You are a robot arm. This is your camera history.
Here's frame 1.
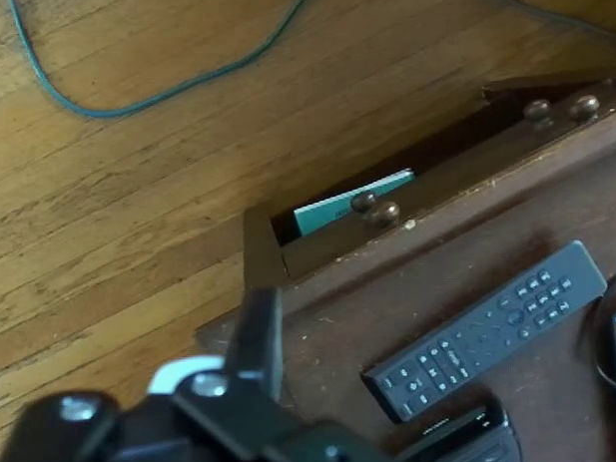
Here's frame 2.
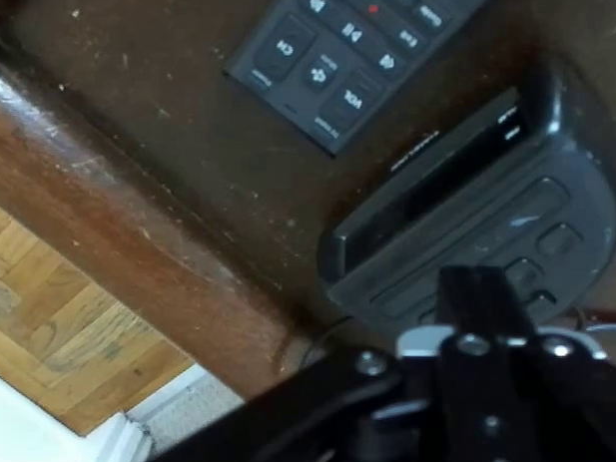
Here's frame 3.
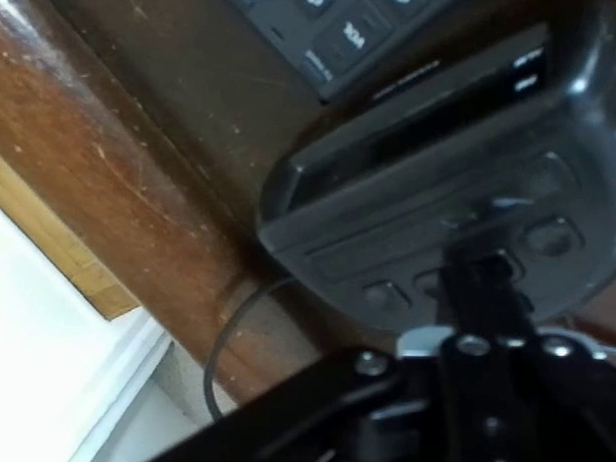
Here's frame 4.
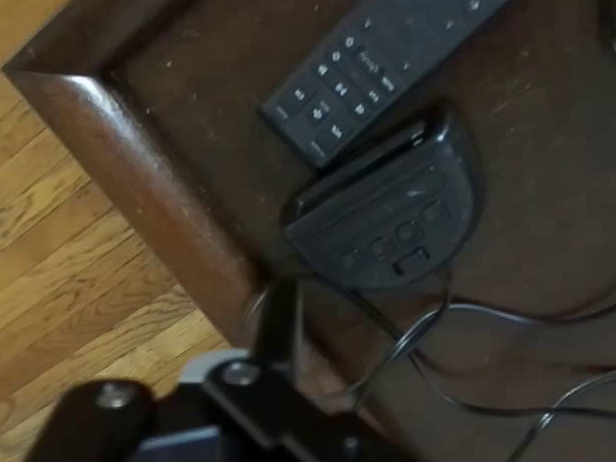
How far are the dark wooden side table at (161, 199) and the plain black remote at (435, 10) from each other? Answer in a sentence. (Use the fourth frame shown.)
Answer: Taking depth into account, the dark wooden side table at (161, 199) and the plain black remote at (435, 10) are 16.6 cm apart.
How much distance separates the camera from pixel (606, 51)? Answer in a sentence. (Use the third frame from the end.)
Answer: The camera is separated from pixel (606, 51) by 21.4 cm.
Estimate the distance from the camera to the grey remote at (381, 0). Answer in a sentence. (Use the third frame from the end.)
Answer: Along the camera's viewing axis, the grey remote at (381, 0) is 19.8 cm out.
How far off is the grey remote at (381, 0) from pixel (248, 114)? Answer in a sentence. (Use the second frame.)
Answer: distance from pixel (248, 114) to the grey remote at (381, 0) is roughly 6.7 cm
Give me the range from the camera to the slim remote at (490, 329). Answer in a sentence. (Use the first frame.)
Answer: The depth of the slim remote at (490, 329) is 50.8 cm.
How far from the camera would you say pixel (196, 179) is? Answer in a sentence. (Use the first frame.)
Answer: The distance from the camera to pixel (196, 179) is 116.6 cm.
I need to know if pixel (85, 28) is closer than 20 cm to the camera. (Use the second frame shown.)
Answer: No
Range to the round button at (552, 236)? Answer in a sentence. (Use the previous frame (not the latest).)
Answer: Measured from the camera, the round button at (552, 236) is 15.6 cm away.
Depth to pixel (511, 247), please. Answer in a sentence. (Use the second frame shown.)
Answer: Along the camera's viewing axis, pixel (511, 247) is 21.1 cm out.
